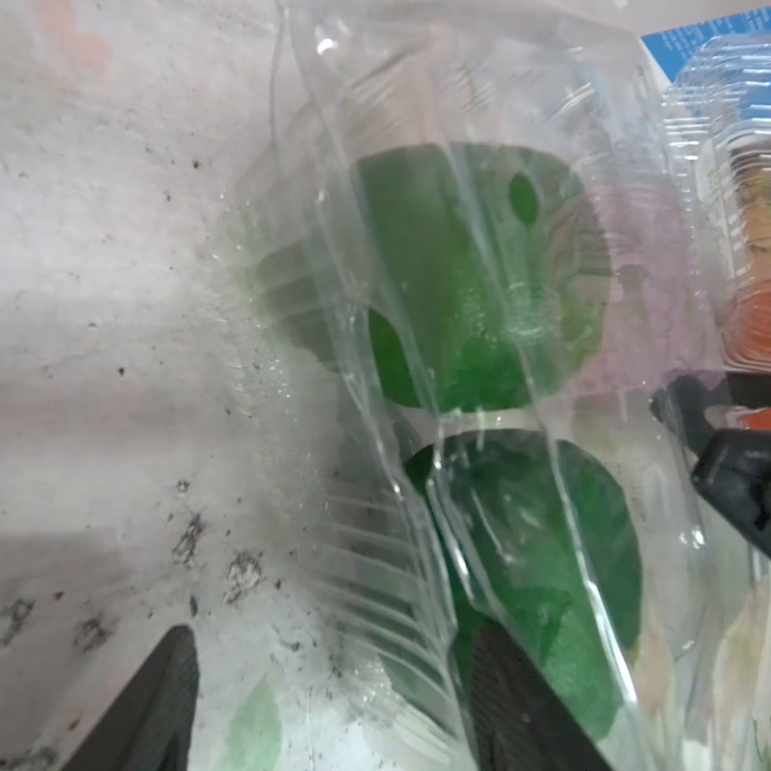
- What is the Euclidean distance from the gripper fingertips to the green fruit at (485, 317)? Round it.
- around 3 inches
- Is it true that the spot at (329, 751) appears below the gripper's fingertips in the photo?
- yes
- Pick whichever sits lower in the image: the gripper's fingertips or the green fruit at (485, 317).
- the gripper's fingertips
